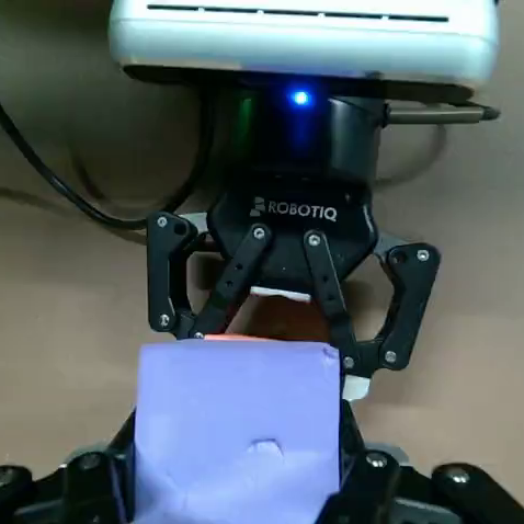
[INFO] measured fingertip distance to the purple block: 0.038 meters
